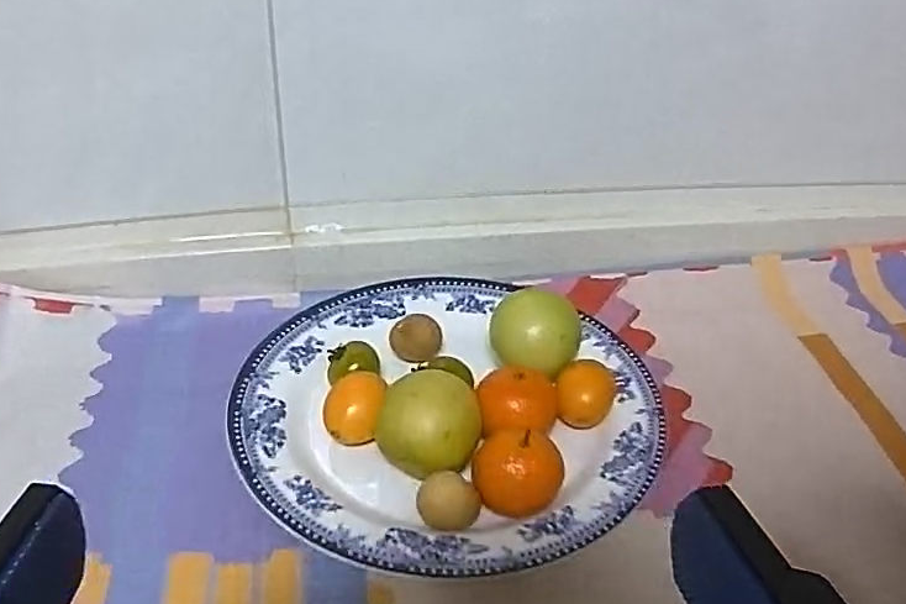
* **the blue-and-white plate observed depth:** 32.9 cm
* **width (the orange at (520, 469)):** 3.9 cm
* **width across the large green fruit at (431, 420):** 4.5 cm
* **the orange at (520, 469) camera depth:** 30.9 cm
